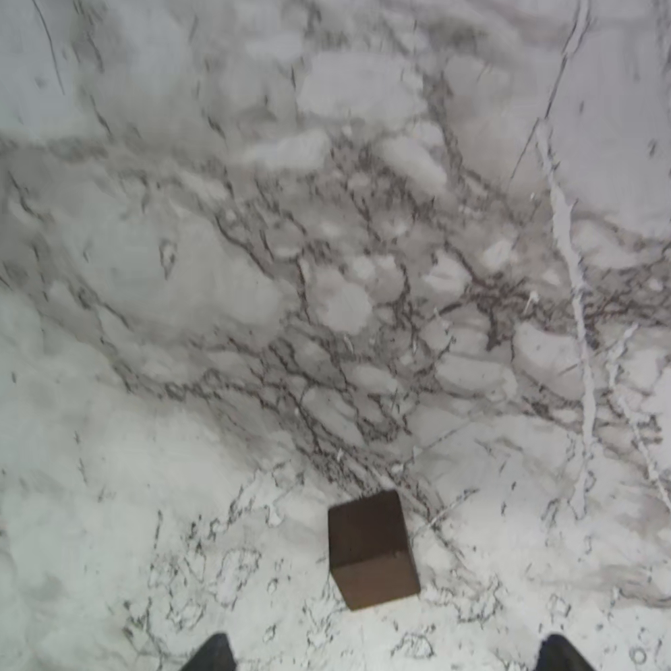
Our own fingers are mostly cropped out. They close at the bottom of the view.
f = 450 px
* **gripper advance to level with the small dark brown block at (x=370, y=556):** 64 mm
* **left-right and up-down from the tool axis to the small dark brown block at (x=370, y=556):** 3 mm left, then 34 mm down
